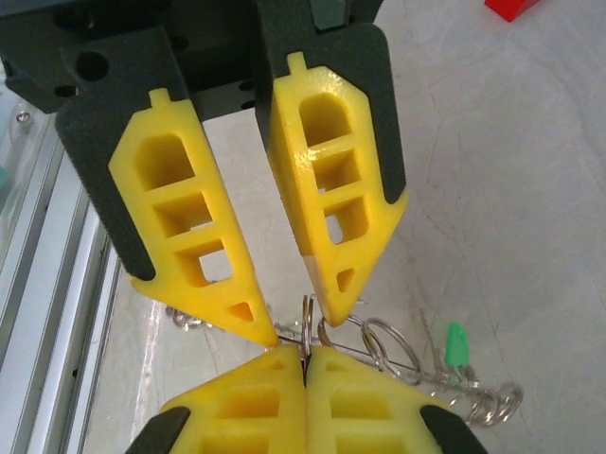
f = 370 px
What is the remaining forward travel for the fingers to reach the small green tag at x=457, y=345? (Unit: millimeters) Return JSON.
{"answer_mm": 114}
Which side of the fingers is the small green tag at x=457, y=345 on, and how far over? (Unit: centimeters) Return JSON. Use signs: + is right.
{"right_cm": 10.1}
